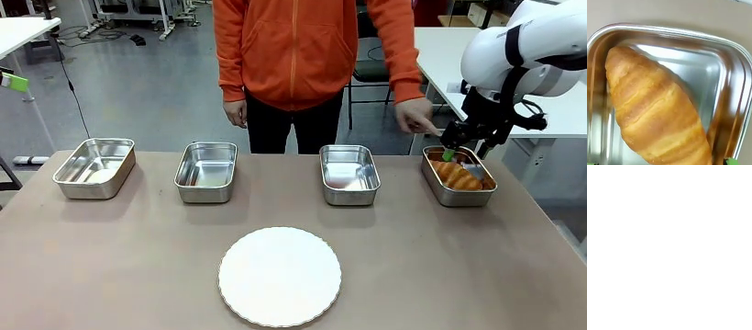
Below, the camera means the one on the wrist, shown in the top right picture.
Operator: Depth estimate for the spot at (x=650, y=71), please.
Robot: 17.7 centimetres
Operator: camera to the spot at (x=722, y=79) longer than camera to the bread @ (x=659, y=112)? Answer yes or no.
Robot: yes
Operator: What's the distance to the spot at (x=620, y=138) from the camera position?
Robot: 22.1 centimetres
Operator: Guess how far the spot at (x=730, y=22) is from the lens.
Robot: 19.8 centimetres
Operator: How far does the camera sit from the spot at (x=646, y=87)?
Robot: 17.2 centimetres
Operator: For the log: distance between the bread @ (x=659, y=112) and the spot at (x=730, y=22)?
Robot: 10.7 centimetres
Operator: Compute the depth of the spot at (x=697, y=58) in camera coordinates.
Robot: 20.4 centimetres
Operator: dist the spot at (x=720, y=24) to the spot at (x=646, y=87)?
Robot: 9.1 centimetres
